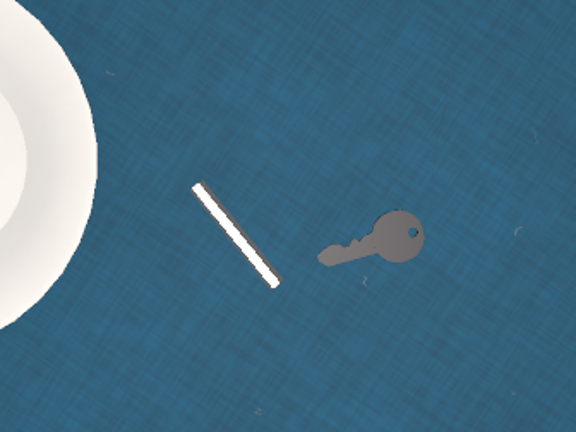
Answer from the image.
The key at x=381, y=240 sits twenty-nine centimetres from the camera.
The 3D distance between the key at x=381, y=240 and the surface at x=2, y=93 comes to sixteen centimetres.
From the viewpoint of this photo, the surface at x=568, y=240 is twenty-nine centimetres away.
From the lens, the surface at x=563, y=227 is about twenty-nine centimetres away.
